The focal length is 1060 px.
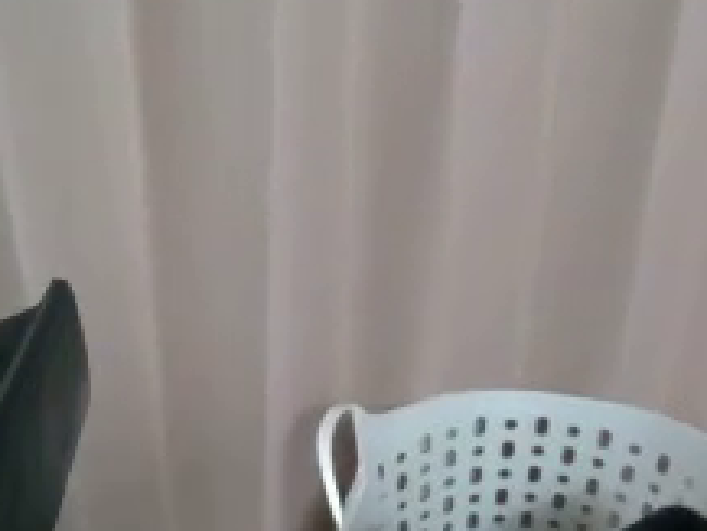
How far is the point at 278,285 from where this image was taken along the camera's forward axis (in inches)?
39.29

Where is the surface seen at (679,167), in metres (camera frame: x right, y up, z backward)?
(0.306, 0.091, -1.004)

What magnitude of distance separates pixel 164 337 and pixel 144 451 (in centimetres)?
14.4

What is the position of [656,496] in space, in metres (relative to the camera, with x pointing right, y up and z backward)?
(0.335, -0.256, -1.146)

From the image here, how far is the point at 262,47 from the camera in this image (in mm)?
876

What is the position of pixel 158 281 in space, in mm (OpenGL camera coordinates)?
(-193, -18, -1066)

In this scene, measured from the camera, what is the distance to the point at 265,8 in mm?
859

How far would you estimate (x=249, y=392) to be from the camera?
1075 mm

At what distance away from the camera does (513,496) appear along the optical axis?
122.3 cm

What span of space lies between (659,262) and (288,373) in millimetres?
388

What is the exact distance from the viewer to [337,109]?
3.117 feet

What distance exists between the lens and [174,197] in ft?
3.280

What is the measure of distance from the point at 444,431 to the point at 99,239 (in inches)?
16.65

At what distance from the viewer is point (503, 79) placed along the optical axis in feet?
3.091

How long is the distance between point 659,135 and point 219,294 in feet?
1.431

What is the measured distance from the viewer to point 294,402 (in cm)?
109.5

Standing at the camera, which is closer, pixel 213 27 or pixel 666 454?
pixel 213 27

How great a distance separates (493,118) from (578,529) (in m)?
0.533

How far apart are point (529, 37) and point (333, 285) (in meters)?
0.301
